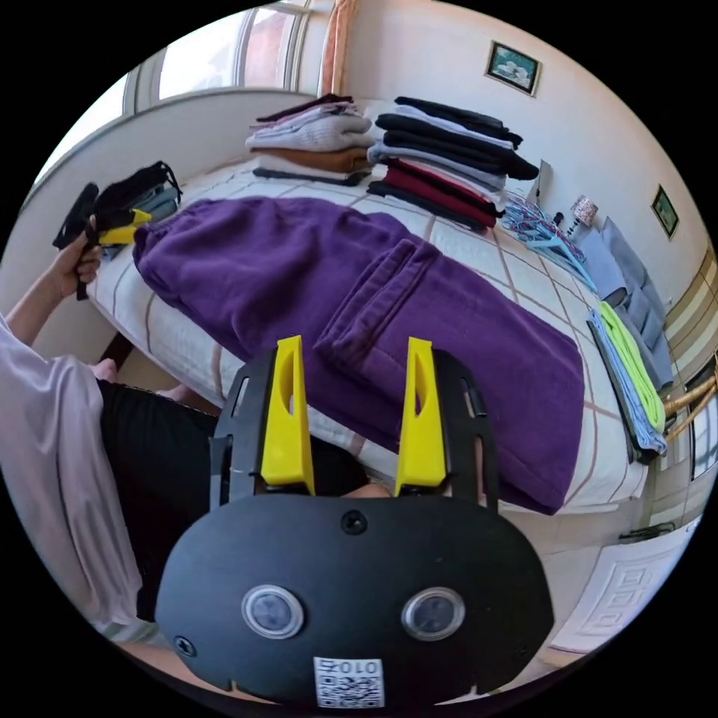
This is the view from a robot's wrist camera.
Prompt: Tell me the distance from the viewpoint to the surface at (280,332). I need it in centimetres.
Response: Approximately 18.8 cm.

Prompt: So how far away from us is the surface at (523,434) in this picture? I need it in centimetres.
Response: I'd estimate 16.6 cm.

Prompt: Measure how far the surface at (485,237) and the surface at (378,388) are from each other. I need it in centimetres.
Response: I'd say 52.4 cm.

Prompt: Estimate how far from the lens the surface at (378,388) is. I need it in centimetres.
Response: 17.6 cm.

